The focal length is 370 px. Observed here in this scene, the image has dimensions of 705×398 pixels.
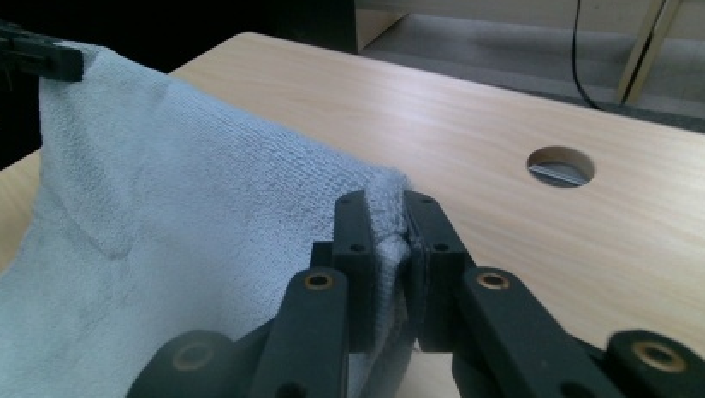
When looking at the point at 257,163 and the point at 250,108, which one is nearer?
the point at 257,163

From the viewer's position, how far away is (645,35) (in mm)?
1100

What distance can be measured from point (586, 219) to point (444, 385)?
0.15 m

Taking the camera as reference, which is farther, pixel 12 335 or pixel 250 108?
pixel 250 108

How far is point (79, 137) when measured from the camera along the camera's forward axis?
270 mm

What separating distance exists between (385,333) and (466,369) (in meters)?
0.02

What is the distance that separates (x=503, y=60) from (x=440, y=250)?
1.68 m

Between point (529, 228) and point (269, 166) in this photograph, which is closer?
point (269, 166)

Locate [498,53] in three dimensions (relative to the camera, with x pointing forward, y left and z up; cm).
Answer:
(157.8, -62.2, 61.9)

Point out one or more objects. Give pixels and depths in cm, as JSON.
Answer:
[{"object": "towel", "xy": [214, 204], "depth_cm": 19.5}]

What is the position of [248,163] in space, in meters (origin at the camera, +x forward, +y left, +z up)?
(0.181, 0.050, 0.018)

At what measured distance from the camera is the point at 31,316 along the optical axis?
0.893 feet

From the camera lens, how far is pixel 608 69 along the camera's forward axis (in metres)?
1.38

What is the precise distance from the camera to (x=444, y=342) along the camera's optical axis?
8.1 centimetres

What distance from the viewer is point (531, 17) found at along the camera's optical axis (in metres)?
1.23

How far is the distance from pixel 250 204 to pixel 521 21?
1.39 m

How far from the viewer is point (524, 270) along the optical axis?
0.799 feet

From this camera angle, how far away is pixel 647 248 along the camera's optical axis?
0.24 meters
